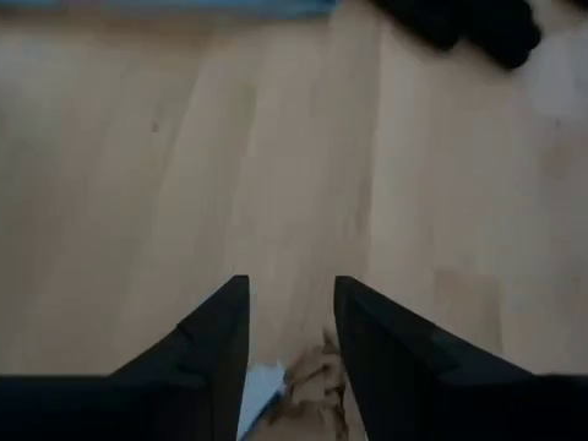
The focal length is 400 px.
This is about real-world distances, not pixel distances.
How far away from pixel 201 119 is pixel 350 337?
19.7 cm

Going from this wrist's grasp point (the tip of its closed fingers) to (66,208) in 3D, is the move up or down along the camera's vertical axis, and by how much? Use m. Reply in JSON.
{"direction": "up", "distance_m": 0.026}

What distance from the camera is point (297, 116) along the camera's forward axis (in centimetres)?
26.9

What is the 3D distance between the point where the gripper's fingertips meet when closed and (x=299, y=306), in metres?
0.109

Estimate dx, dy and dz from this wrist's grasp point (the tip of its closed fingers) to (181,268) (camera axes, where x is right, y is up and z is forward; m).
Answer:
(-0.061, -0.006, 0.099)

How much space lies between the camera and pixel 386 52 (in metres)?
0.315

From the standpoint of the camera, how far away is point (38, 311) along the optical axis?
184 mm

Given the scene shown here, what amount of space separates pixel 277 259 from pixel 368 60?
7.00 inches

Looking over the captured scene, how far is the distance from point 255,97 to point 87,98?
0.108m

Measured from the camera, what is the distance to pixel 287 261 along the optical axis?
225 mm

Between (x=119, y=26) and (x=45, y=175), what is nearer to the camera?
(x=45, y=175)

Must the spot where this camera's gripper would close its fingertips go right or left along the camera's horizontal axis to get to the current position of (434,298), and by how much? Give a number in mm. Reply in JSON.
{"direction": "right", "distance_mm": 80}

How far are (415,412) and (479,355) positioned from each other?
0.014 meters

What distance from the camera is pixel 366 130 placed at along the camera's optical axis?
0.911 ft

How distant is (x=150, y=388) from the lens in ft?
0.111

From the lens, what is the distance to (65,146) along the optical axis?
0.223 m

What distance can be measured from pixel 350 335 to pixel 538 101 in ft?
1.058

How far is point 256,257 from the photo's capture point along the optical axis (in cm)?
22.2

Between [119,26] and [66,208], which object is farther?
[119,26]

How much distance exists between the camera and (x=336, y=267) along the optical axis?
0.756 feet

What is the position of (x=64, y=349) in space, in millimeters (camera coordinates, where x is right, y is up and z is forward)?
(-110, -62, 180)

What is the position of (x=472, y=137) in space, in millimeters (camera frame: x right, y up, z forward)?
(128, 60, 297)

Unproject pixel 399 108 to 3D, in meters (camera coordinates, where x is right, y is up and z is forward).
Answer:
(0.076, 0.081, 0.293)

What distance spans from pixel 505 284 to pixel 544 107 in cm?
16.6
